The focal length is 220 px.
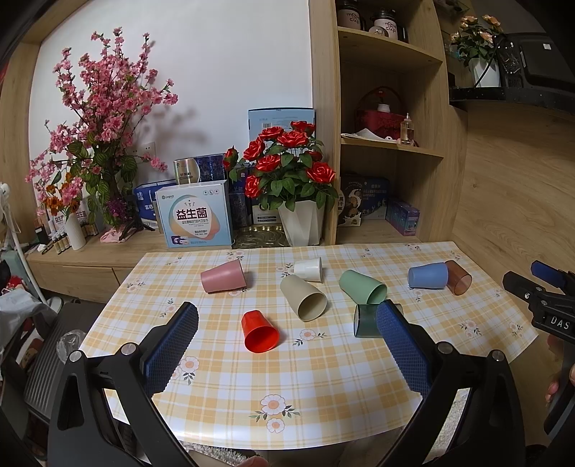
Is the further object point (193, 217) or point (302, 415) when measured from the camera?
point (193, 217)

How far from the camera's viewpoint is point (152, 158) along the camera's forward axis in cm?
82.4

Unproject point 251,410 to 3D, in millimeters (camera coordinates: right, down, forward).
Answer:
(-54, 268, 267)

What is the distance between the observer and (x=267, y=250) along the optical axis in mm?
724

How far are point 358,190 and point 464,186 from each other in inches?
18.14

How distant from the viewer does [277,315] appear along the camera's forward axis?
0.466 meters

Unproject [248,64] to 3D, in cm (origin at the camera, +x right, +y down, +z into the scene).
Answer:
(-16.8, -77.3, 74.6)

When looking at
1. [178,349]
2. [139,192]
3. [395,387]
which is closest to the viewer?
[178,349]

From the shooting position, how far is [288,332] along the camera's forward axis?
42.2cm

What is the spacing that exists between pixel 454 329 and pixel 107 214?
4.579 ft

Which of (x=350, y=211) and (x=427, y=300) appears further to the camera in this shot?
(x=350, y=211)

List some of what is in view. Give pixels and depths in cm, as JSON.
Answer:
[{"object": "box", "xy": [195, 219], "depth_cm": 76.2}, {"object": "yellow checked table", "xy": [323, 388], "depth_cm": 30.3}]

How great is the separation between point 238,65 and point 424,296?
1.117 metres

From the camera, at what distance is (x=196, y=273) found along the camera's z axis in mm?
606

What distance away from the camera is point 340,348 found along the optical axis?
1.238 ft

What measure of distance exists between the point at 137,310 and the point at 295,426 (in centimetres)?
45.6

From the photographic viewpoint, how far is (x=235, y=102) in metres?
0.828

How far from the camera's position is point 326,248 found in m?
0.720
